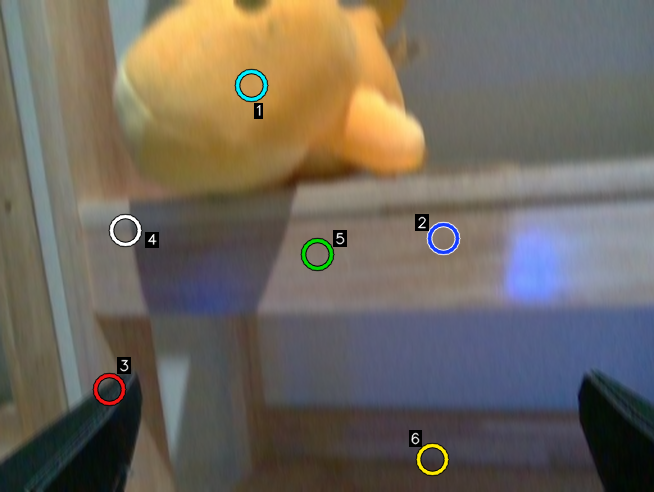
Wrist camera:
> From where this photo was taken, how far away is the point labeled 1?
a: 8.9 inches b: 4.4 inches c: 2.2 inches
a
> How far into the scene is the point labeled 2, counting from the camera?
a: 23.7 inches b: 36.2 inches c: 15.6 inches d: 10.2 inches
d
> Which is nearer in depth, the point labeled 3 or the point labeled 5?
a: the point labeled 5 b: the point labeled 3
b
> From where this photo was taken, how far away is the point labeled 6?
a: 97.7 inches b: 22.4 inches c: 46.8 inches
b
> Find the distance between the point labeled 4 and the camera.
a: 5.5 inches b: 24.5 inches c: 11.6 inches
c
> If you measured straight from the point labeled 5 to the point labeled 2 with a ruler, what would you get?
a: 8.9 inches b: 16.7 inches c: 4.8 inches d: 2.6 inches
d
